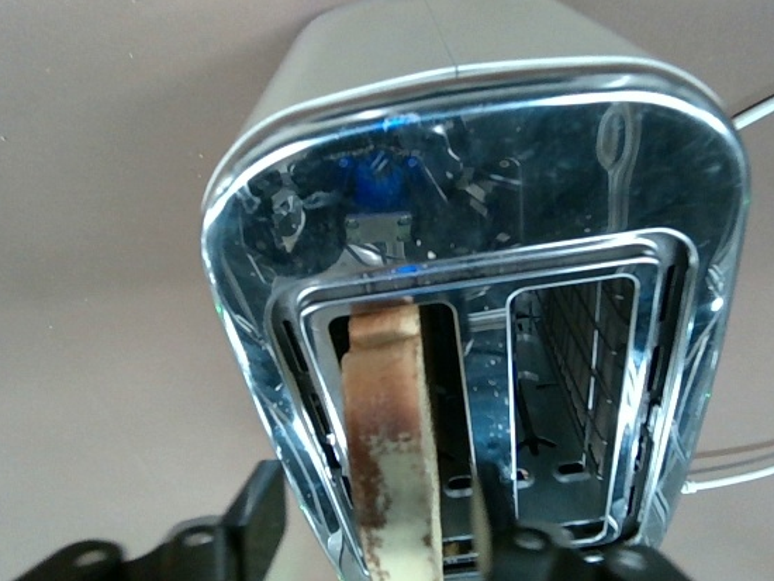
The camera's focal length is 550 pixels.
How much distance separates the camera from the slice at [382, 535]? 0.155 m
